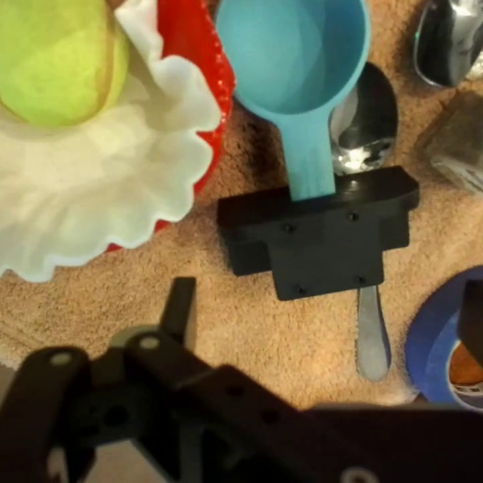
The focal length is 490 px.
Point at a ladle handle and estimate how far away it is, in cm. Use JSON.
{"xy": [306, 139], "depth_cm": 23.2}
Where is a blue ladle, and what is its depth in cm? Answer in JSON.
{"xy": [297, 41], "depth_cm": 23.4}
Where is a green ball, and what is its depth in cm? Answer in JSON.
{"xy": [46, 45], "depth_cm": 18.1}
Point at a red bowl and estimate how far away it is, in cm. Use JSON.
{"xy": [186, 27], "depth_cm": 19.6}
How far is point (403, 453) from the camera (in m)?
0.08
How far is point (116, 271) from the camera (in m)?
0.28
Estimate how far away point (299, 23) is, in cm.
23.1
